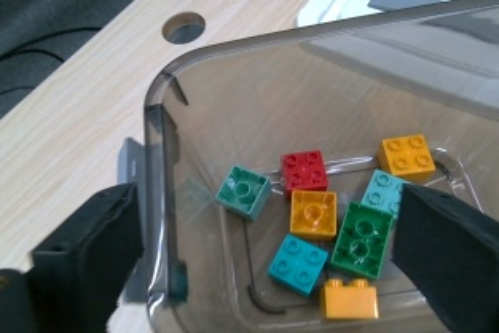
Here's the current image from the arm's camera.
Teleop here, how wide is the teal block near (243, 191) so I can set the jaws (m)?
0.035
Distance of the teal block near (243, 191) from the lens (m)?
0.272
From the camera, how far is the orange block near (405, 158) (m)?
0.260
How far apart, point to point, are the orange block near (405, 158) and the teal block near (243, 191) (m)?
0.126
